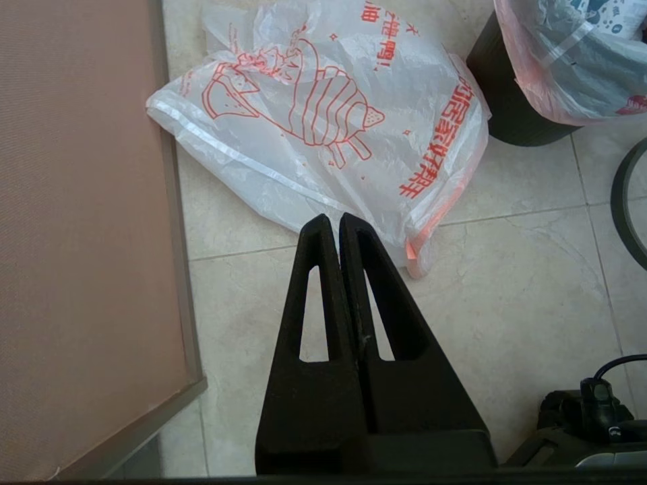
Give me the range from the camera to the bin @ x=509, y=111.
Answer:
0.611 m
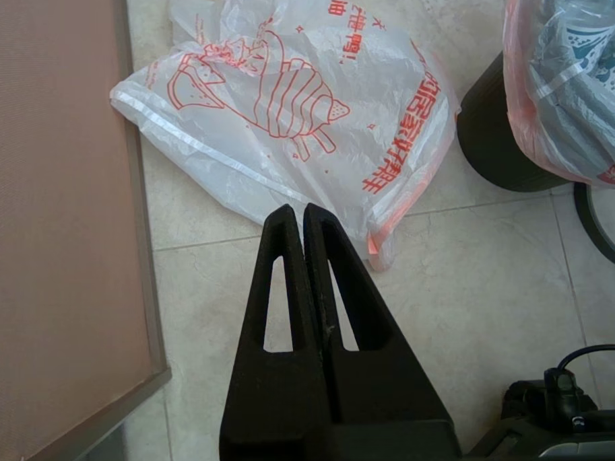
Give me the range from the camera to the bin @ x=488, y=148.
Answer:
0.641 m
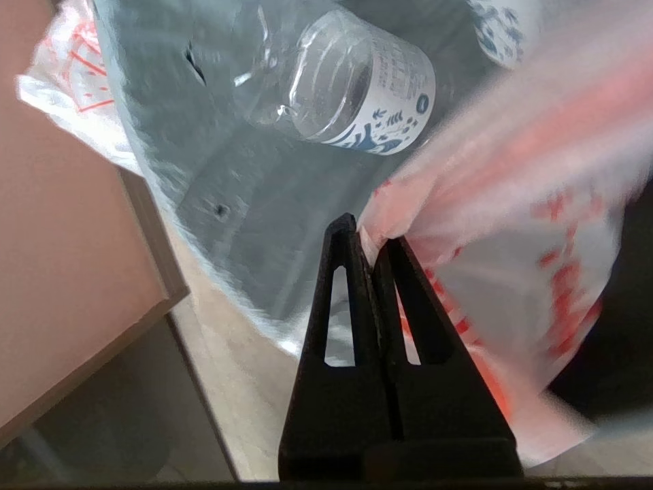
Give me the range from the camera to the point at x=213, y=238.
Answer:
0.207 m
